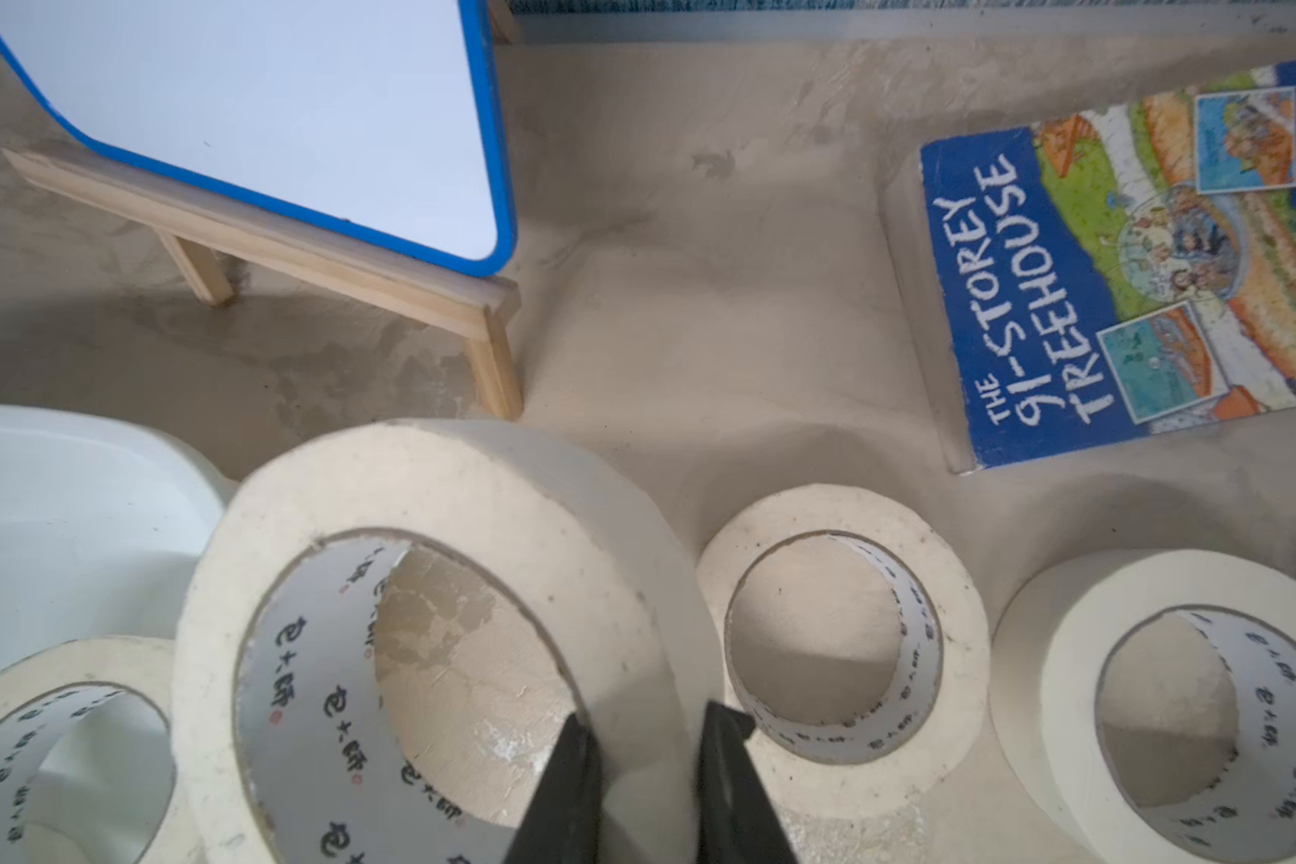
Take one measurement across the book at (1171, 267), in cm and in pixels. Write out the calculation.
Physical size: about 12.9 cm
Edge pixels: (1137, 101), (1203, 424)
Size in pixels = sqrt((1203 - 1137)^2 + (424 - 101)^2) = 330 px
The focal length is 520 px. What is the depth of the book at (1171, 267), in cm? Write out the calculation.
Distance from the camera = focal length * physical size / size in pixels = 520 * 12.9 / 330 = 20.3 cm
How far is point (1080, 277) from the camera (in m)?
0.22
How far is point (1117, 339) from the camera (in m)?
0.21
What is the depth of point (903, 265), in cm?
24.3
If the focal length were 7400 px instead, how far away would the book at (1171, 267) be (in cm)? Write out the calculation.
Distance from the camera = focal length * physical size / size in pixels = 7400 * 12.9 / 330 = 289.3 cm
